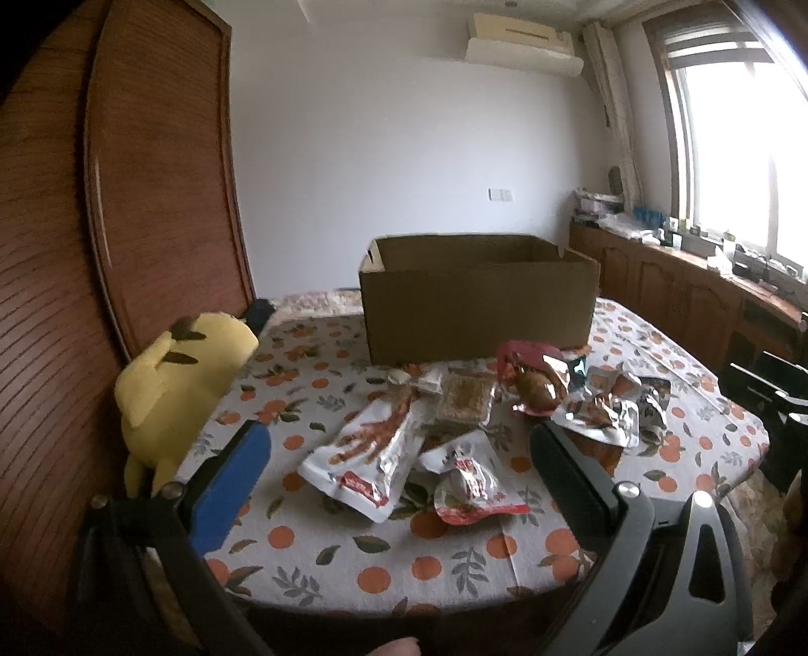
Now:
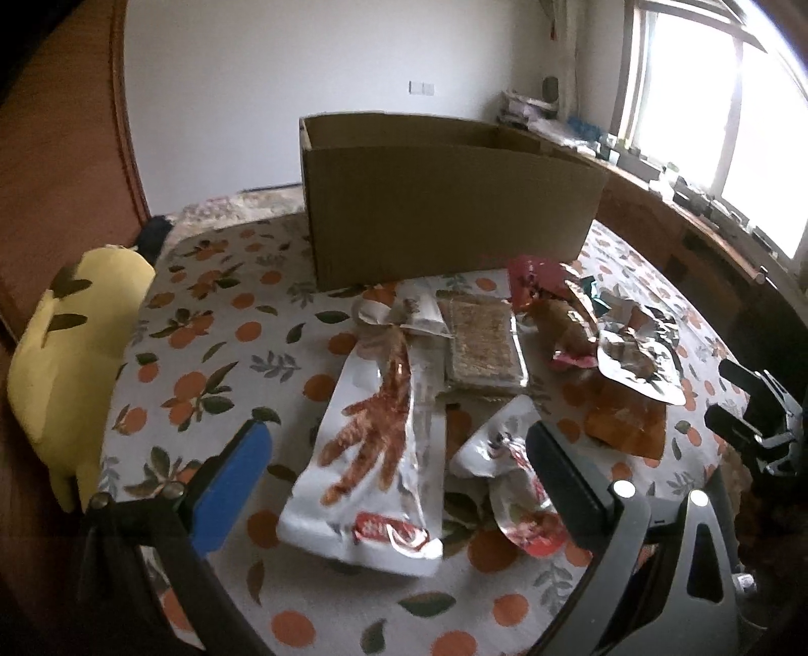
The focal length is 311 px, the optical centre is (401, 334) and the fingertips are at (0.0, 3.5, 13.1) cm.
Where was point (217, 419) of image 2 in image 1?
[287, 424]
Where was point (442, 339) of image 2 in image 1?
[438, 396]
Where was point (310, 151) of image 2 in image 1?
[364, 273]
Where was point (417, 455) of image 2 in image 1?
[398, 457]
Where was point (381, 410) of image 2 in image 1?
[382, 426]
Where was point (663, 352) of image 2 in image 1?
[632, 408]
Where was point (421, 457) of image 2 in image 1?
[400, 459]
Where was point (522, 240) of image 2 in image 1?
[527, 332]
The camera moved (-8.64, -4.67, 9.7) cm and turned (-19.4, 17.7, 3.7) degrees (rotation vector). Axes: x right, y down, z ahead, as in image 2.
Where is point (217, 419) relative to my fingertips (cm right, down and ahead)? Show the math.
Same point in image 1: (287, 424)
Lens distortion: noticeable, but triangulation still works here
Without the rotation = (287, 424) rotated by (19.4, -17.7, -3.7) degrees = (172, 333)
Shift in y = 333 - 419 = -86 px
Pixels from centre = 333 - 334 = -1 px
Depth = (focal length * move down - pixels from centre * move ahead) / shift = (311 * (-4.67) - (-1) * 9.7) / (-86) = (-1452.37 - (-9.7)) / (-86) = -1442.67 / (-86) = 16.8 cm
Right of the camera ≈ -11.7 cm
Down from the camera ≈ 5.4 cm
From the fingertips = (right, down, depth) - fingertips = (-11.7, 5.4, 16.8) - (0.0, 3.5, 13.1) = (-11.7, 1.9, 3.7) cm
Between the fingers? no
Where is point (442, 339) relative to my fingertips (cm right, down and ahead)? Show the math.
Same point in image 1: (438, 396)
Lens distortion: small
Without the rotation = (438, 396) rotated by (19.4, -17.7, -3.7) degrees = (341, 290)
Shift in x = 341 - 442 = -101 px
Pixels from centre = 341 - 401 = -60 px
Depth = (focal length * move right - pixels from centre * move ahead) / shift = (311 * (-8.64) - (-60) * 9.7) / (-101) = (-2687.04 - (-582)) / (-101) = -2105.04 / (-101) = 20.8 cm
Right of the camera = (x - centre x) * depth / focal length = (442 - 401) * 20.8 / 311 = 2.7 cm
Down from the camera = (y - centre y) * depth / focal length = (339 - 334) * 20.8 / 311 = 0.3 cm
From the fingertips = (right, down, depth) - fingertips = (2.7, 0.3, 20.8) - (0.0, 3.5, 13.1) = (2.7, -3.2, 7.7) cm
Between the fingers? no
